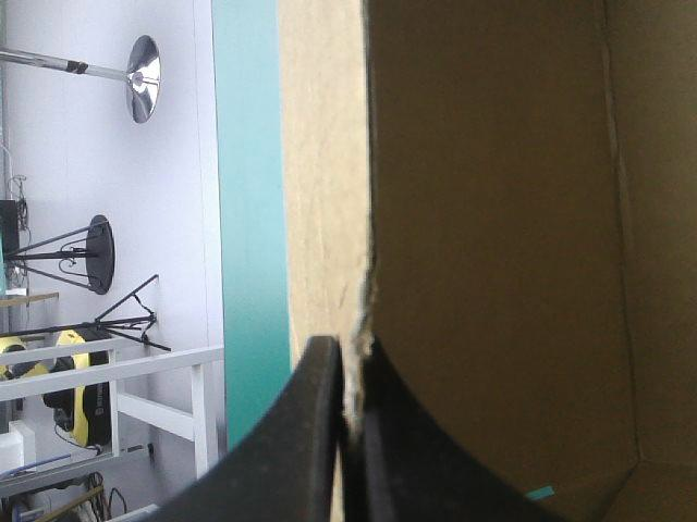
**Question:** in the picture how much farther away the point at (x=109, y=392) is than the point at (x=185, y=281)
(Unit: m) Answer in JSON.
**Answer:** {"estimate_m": 0.80}

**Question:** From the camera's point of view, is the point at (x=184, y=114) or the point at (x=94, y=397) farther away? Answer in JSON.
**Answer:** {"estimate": "point at (x=94, y=397)"}

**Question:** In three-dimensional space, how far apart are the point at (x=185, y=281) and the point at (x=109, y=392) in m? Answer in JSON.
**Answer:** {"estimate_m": 1.42}

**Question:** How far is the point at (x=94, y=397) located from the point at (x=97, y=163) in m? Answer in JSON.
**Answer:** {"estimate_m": 1.72}

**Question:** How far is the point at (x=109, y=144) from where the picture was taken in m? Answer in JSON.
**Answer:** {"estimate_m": 3.93}

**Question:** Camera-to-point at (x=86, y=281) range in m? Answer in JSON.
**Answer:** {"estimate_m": 4.28}

